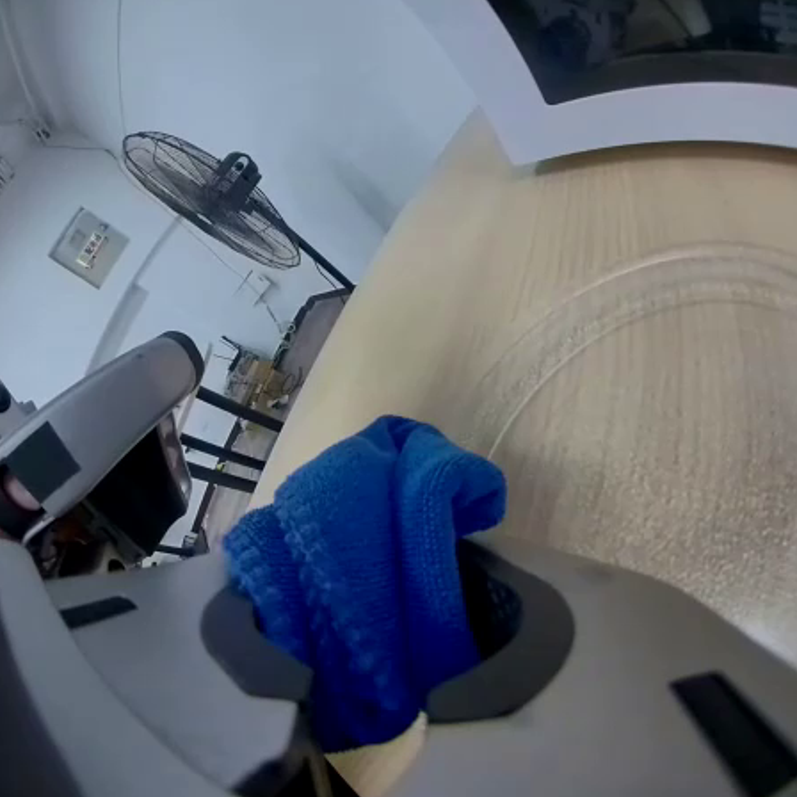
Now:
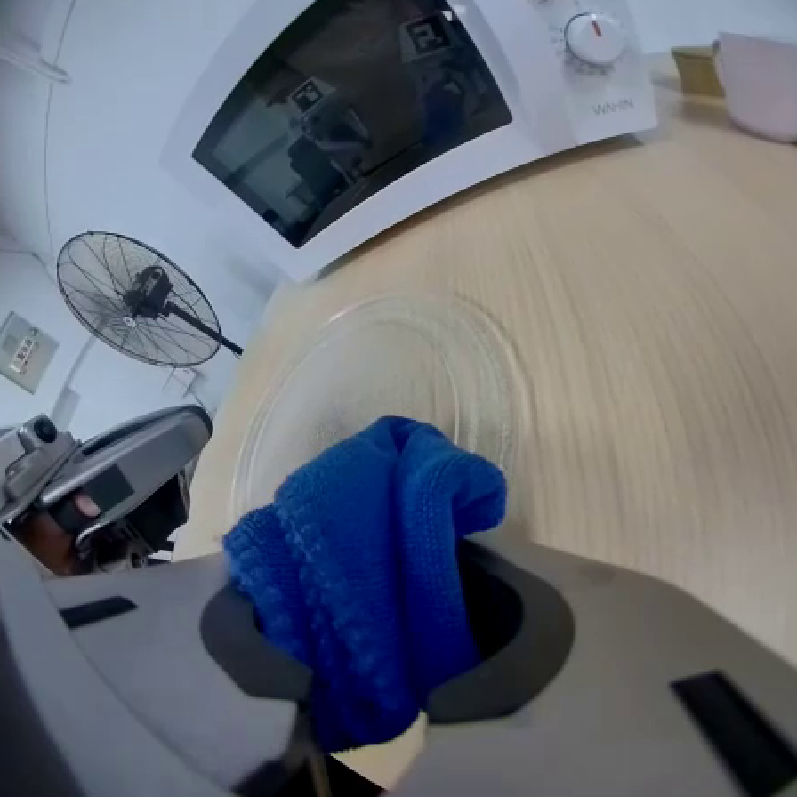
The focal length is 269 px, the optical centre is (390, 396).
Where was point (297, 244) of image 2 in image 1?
[549, 102]
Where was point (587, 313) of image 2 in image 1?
out of view
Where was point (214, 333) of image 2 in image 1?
[298, 240]
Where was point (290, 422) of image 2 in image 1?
[595, 460]
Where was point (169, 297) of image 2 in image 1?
[253, 194]
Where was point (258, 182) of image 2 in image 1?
out of view
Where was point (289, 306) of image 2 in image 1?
[476, 202]
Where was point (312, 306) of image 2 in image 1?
[554, 209]
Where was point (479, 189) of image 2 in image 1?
out of view
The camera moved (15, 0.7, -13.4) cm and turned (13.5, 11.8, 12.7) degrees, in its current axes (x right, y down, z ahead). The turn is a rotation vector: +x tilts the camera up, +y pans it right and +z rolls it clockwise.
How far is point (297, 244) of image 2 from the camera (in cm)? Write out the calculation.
Same point in image 1: (549, 102)
Lens distortion: too large to triangulate
Depth by eye ≈ 29.5 cm
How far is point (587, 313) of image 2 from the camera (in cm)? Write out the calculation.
Same point in image 1: out of view, so can't triangulate
Depth by eye ≈ 11.6 cm
